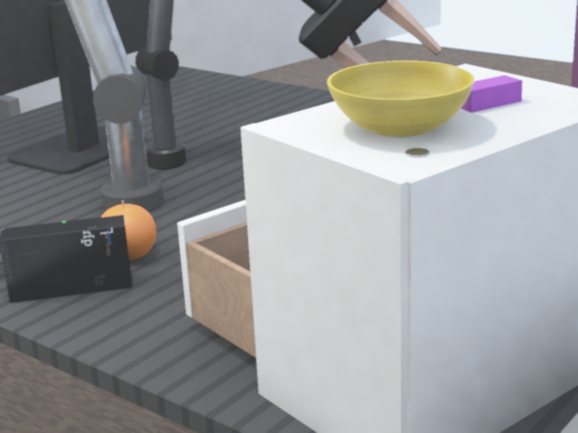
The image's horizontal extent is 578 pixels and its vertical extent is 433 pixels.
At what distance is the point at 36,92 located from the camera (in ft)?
15.954

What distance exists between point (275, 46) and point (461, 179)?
5027mm

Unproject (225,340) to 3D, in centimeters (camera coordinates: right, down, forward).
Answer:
(-7.6, 14.8, 119.3)

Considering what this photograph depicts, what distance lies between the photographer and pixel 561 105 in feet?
3.235

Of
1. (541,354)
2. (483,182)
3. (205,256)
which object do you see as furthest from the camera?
(205,256)

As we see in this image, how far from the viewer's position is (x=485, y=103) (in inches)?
38.58

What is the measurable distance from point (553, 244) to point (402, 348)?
0.670ft

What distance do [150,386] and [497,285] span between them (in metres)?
0.410

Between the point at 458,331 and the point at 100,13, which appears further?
the point at 100,13

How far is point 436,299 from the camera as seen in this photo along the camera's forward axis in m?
0.874

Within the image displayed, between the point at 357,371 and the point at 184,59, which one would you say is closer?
the point at 357,371

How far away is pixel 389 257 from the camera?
844 mm

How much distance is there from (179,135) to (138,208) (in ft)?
1.809

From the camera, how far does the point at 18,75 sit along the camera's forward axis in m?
1.717

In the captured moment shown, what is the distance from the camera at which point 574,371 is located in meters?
1.058

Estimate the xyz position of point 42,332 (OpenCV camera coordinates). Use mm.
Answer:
(-303, 143, 1232)

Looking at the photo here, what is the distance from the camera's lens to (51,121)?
6.753 feet
